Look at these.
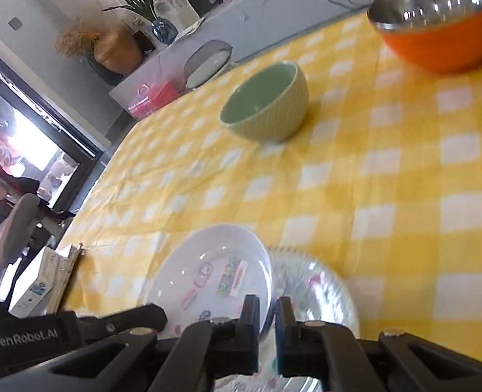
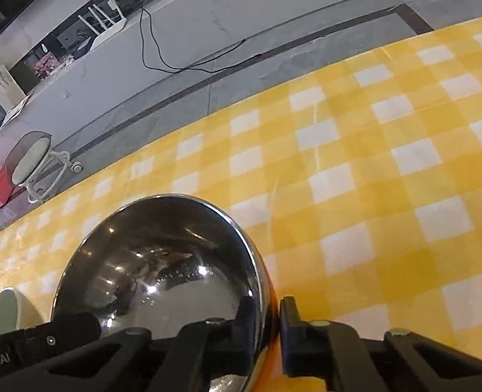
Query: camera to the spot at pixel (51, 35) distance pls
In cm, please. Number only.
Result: 156
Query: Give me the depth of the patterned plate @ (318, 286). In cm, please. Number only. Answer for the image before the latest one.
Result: 20
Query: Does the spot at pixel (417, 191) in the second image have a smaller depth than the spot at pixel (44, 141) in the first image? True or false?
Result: True.
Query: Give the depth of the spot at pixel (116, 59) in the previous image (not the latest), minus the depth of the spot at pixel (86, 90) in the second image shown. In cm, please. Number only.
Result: 68
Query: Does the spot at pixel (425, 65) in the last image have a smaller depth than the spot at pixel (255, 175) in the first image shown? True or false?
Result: True.
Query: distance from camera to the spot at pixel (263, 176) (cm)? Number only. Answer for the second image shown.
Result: 29
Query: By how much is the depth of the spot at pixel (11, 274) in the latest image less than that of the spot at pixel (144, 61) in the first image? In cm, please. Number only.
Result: 182
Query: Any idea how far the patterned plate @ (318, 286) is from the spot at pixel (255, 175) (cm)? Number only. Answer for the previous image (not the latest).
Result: 17
